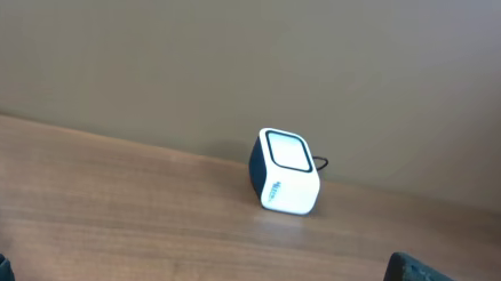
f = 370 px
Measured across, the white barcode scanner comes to 113 millimetres.
